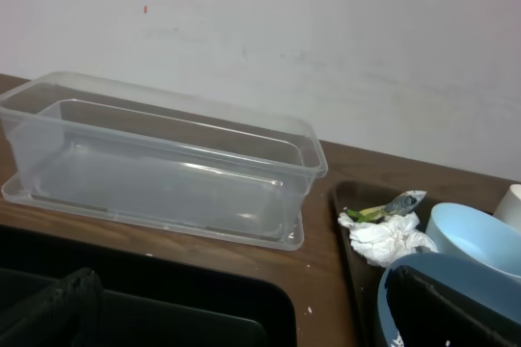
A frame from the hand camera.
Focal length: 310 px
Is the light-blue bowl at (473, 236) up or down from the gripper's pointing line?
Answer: down
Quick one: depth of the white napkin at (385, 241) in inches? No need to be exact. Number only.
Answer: 14
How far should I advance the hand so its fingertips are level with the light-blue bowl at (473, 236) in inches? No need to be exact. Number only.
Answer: 10
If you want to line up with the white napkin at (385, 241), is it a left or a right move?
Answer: right
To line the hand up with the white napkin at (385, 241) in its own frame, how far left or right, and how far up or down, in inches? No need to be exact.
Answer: 6 right, then 6 down
